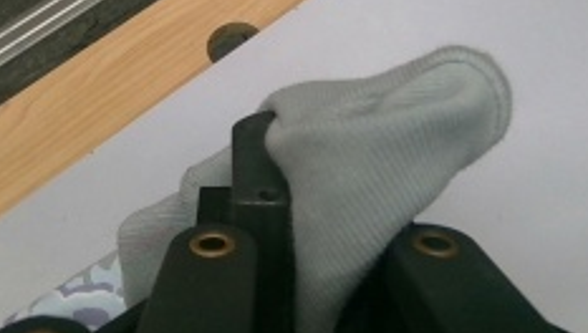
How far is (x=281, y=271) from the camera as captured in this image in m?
0.086

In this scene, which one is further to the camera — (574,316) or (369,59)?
(369,59)

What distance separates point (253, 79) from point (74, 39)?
3.063 ft

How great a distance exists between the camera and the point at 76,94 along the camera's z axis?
0.431 meters

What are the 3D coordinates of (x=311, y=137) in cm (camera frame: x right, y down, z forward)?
(0.3, -0.5, 8.6)

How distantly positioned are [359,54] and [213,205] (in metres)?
0.354

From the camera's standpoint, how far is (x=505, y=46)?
0.433 m

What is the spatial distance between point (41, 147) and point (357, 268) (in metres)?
0.393

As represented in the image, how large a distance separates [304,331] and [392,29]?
1.255ft

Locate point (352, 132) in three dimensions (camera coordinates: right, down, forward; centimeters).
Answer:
(0.8, -0.5, 8.2)

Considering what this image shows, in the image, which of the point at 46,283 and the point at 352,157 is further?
the point at 46,283

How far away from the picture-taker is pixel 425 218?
37.9 centimetres

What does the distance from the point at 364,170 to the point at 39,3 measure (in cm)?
134.2

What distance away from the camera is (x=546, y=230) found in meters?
0.379

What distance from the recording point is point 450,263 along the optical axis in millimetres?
74

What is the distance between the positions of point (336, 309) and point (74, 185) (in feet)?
1.110

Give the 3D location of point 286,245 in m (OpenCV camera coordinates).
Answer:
(-0.001, 0.012, 0.085)

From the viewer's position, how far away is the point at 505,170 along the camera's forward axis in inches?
15.53

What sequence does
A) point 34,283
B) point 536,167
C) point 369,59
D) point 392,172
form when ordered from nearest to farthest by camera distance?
point 392,172
point 34,283
point 536,167
point 369,59

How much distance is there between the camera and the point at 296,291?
0.085 meters

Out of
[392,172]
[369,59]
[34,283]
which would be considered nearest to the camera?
[392,172]

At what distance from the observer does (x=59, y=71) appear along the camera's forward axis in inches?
17.26

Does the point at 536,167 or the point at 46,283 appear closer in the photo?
the point at 46,283
